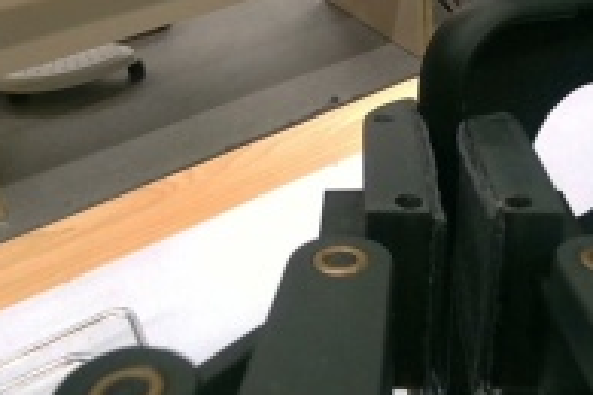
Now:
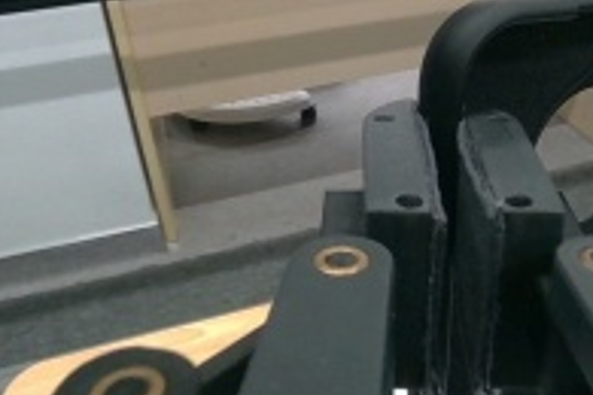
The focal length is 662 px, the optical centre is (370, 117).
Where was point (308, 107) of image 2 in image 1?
[134, 63]
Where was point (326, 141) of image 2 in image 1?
[159, 94]
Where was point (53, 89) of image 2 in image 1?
out of view
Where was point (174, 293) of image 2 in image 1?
hidden
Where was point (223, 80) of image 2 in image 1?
[22, 43]
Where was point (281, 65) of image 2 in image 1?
[83, 20]
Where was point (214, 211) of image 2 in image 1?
[44, 182]
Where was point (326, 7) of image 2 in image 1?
out of view
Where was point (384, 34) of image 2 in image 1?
out of view
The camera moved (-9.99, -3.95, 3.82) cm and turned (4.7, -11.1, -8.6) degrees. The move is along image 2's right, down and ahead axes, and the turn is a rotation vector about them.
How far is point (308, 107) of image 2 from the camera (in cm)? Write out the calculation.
Match in image 1: (134, 63)
Lens distortion: small
Without the rotation = (134, 63) rotated by (-4.7, 11.1, 8.6) degrees = (277, 95)
Disparity in x = 277 - 308 = -31 px
Pixels from centre = 277 - 370 = -93 px
Depth = (focal length · move right - pixels from centre · move ahead) / disparity = (662 · (-9.99) - (-93) · 3.82) / (-31) = (-6613.38 - (-355.26)) / (-31) = -6258.12 / (-31) = 201.9 cm
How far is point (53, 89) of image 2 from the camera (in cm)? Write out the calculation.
Match in image 1: out of view, so can't triangulate
Estimated depth ≈ 128.3 cm
